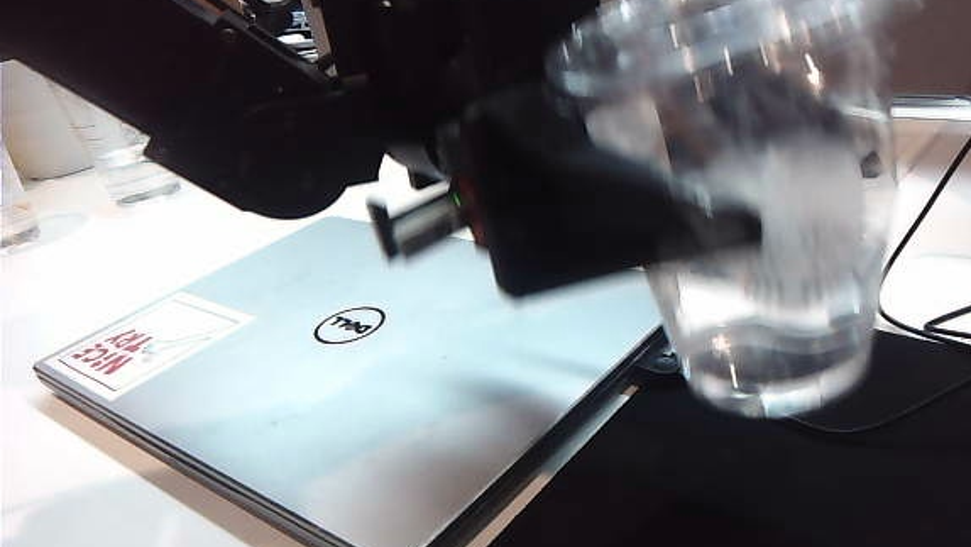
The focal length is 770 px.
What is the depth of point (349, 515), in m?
0.301
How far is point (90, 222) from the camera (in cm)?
74.4
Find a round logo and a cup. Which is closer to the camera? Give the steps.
Round logo: pixel (347, 325), depth ≈ 43.2 cm
Cup: pixel (738, 80), depth ≈ 18.9 cm
Depths: 18.9 < 43.2
Answer: cup
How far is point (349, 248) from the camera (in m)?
0.529
